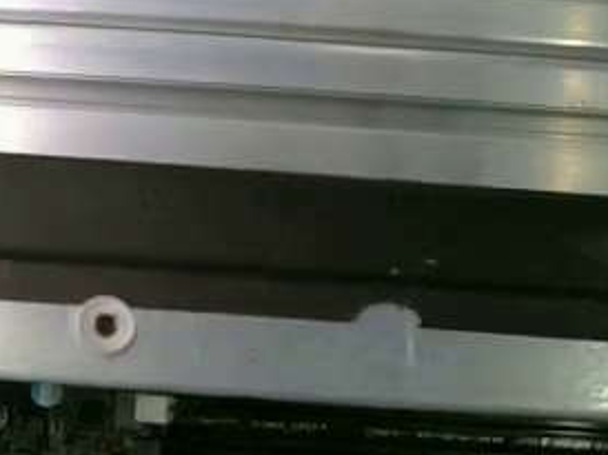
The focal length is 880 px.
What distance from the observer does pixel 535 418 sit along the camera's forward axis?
7.4 cm

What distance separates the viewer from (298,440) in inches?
8.57

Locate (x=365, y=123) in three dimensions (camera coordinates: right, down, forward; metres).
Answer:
(0.017, -0.030, 0.255)

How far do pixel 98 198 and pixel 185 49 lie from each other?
18.6 cm

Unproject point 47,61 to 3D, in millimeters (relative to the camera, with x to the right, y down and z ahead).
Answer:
(-73, -47, 246)

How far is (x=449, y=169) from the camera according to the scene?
10.06 inches

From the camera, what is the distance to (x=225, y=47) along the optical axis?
25.0cm

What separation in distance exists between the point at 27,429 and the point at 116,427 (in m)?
0.023

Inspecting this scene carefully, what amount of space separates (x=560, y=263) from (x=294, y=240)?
2.2cm

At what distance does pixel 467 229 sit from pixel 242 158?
0.183 m

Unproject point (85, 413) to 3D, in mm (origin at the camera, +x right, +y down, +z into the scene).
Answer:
(-54, 46, 215)

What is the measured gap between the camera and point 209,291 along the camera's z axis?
0.072 m

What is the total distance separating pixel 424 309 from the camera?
7.3 centimetres

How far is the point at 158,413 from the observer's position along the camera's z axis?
199 millimetres

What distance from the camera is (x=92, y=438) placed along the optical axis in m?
0.216

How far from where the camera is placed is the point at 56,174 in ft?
0.230
